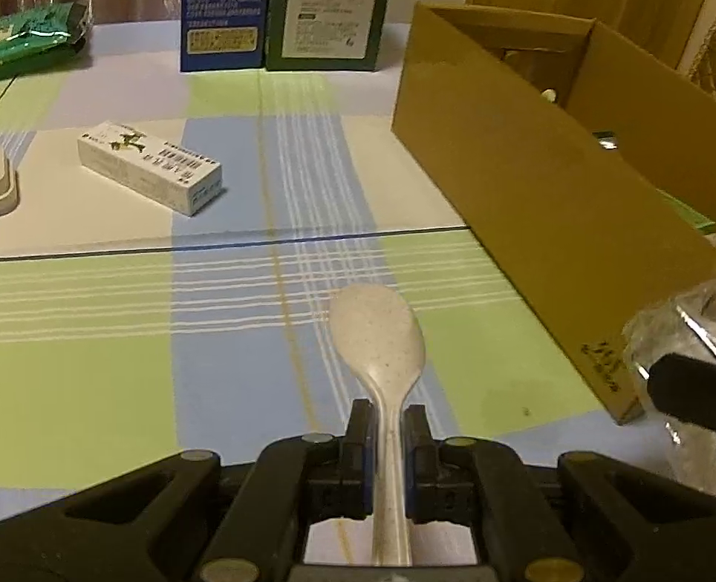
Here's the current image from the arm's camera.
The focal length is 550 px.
Could you estimate how far the spot at pixel [167, 30] is from the camera? In inches, please. Reply in plain English.
Answer: Close to 22.9 inches.
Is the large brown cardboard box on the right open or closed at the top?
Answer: Open at the top
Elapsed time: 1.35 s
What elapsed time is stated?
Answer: 1.35 s
I need to know which is nearer the camera, the spot at pixel [271, 269] or the pale spoon at [379, 338]. Reply in plain English.
Answer: It's the pale spoon at [379, 338].
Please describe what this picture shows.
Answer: A black gripper holds a pale spoon above a table covered with a checked cloth, on which stand an open brown cardboard box, a small white carton and several other packages.
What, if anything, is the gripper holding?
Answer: A pale spoon
depth from camera for the spot at pixel [62, 145]
In inches, please. Reply in plain English.
Answer: I'd estimate 15.2 inches.
